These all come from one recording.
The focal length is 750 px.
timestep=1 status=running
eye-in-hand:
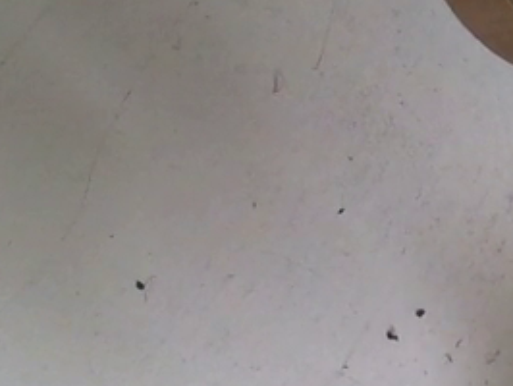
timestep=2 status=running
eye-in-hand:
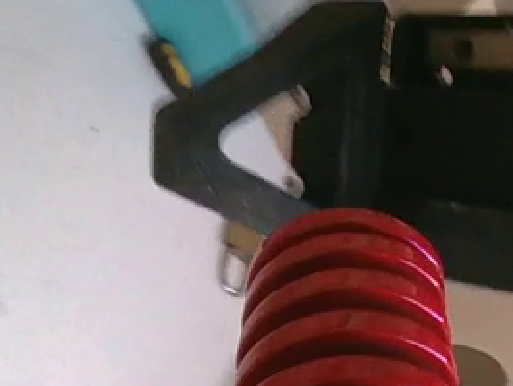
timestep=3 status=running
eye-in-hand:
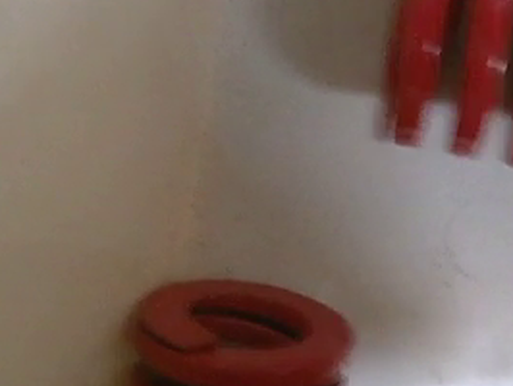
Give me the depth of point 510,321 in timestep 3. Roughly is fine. That's 4 in.
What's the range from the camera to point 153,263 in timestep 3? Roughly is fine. Somewhere near 4 in.
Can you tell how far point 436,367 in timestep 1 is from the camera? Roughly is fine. 7 in, roughly.
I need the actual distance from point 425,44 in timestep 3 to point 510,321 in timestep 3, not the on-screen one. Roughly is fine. Straight line: 2 in.
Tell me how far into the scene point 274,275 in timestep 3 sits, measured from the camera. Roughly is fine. Looks like 5 in.
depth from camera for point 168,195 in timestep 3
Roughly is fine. Point 168,195 in timestep 3 sits about 4 in away.
